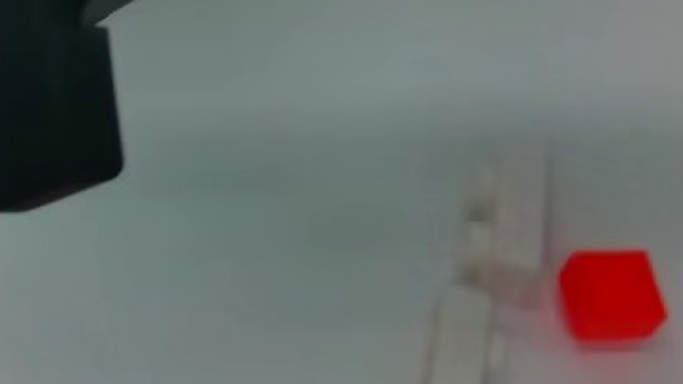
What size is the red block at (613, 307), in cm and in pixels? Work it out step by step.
Physical size ≈ 1.9 cm
Edges: (611, 253), (615, 350)
Apparent size = √((615 - 611)² + (350 - 253)²) = 97 px
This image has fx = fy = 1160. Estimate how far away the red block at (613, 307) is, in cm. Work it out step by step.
Distance from the camera = focal length × physical size / apparent size = 1160 × 1.9 / 97 = 22.7 cm
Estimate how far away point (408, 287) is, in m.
0.237
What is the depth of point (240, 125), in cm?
25.7
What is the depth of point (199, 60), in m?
0.267
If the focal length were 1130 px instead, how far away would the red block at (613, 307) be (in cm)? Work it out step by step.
Distance from the camera = focal length × physical size / apparent size = 1130 × 1.9 / 97 = 22.1 cm
